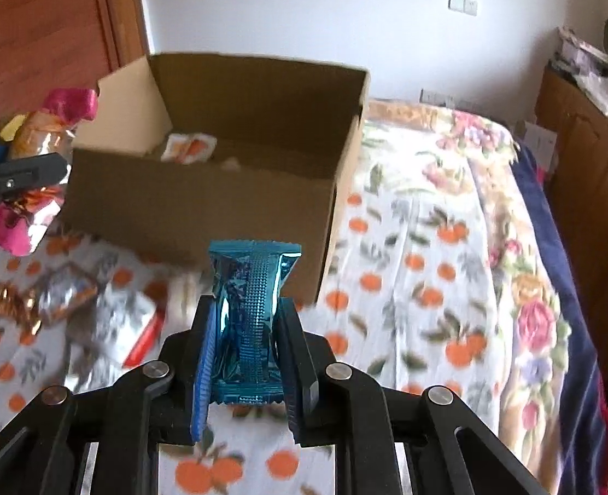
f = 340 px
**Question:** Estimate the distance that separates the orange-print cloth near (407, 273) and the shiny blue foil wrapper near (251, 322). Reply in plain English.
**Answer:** Measured in 3D, the distance from the orange-print cloth near (407, 273) to the shiny blue foil wrapper near (251, 322) is 226 millimeters.

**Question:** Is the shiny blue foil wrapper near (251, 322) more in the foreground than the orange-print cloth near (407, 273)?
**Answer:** Yes.

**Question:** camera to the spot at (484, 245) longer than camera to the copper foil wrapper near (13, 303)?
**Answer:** Yes.

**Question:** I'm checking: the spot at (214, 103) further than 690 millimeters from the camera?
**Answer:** No.

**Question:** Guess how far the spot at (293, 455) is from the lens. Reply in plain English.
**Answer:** Along the camera's viewing axis, the spot at (293, 455) is 194 millimeters out.

